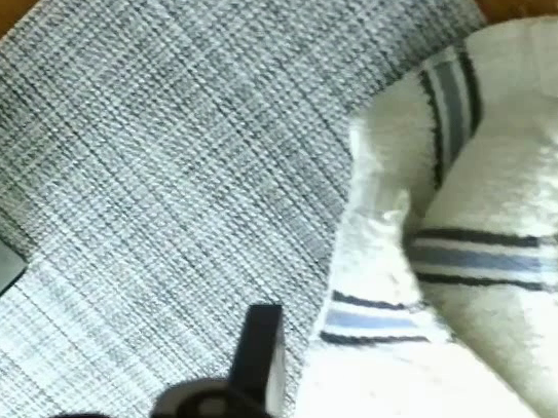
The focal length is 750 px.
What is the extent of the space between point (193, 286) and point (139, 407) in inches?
2.64

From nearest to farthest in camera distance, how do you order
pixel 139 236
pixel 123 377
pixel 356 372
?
1. pixel 356 372
2. pixel 139 236
3. pixel 123 377

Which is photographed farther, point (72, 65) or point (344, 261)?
point (72, 65)

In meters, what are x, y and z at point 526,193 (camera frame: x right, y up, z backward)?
(0.065, 0.004, -0.193)

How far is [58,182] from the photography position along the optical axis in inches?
11.27

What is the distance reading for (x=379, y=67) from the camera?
246 mm

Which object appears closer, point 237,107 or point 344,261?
point 344,261

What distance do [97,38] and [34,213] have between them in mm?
74

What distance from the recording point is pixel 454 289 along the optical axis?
7.93 inches

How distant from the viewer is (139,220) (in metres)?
0.286

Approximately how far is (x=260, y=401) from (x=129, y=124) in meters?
0.166

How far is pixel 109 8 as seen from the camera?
256 millimetres

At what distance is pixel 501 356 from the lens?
0.204 metres

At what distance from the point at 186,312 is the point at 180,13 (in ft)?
0.376

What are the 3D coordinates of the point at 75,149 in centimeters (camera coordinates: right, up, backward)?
(-7.2, 2.1, -28.0)

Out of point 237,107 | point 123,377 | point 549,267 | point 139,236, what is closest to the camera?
point 549,267

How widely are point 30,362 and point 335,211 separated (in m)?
0.148

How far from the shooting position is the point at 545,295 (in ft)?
0.635

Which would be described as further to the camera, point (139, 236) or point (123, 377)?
point (123, 377)

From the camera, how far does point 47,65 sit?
0.269 metres

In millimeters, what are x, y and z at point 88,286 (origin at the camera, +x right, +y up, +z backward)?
(-74, -30, -302)

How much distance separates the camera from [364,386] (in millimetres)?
214

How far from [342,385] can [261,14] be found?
4.76 inches
